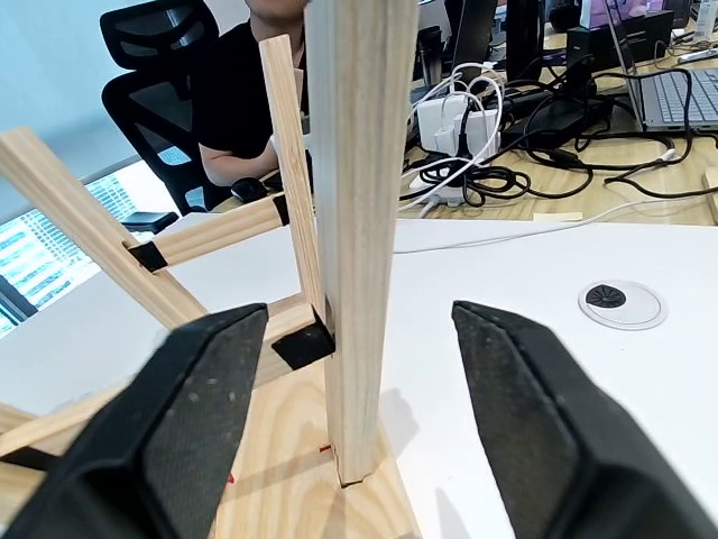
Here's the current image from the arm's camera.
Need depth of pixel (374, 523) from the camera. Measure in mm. It's roughly 194 mm from the lens.
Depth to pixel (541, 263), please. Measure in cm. 32.8 cm.
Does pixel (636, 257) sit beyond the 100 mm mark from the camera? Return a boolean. True
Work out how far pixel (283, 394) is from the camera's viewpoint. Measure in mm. Around 277 mm.
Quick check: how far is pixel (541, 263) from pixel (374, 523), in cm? Approximately 26.6 cm.
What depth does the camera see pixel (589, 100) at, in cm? Its depth is about 59.2 cm.
